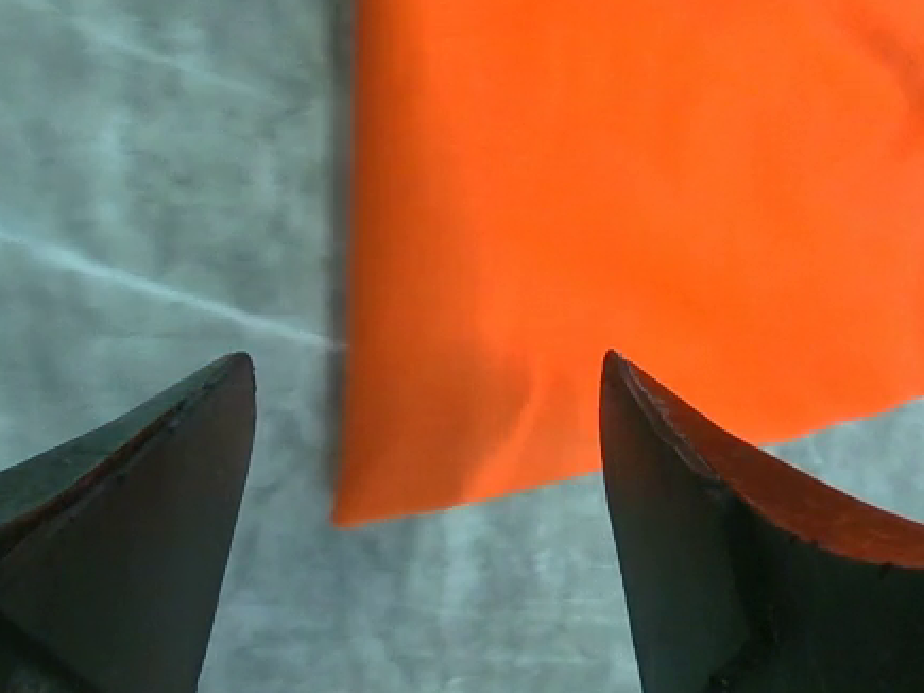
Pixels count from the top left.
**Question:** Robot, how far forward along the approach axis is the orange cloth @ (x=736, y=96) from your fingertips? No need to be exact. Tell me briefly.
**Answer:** About 3 in along the axis.

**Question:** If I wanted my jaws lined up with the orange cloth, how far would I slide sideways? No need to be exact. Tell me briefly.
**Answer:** Around 3 in to the right.

